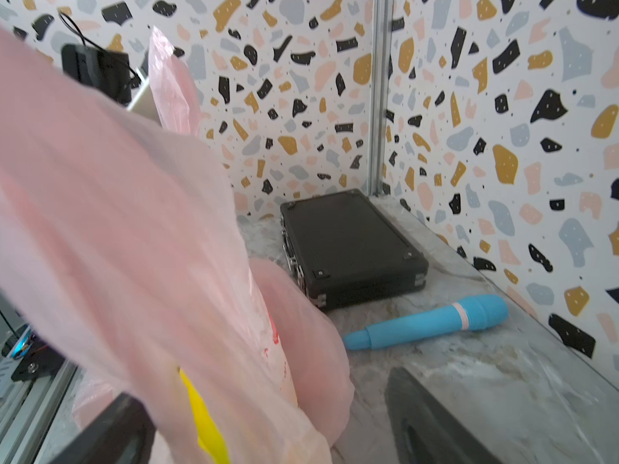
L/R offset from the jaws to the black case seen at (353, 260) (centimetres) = right 13
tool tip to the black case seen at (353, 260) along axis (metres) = 0.34
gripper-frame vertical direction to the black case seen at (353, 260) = down
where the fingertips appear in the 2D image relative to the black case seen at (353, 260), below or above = below
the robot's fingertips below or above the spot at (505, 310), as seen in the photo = below
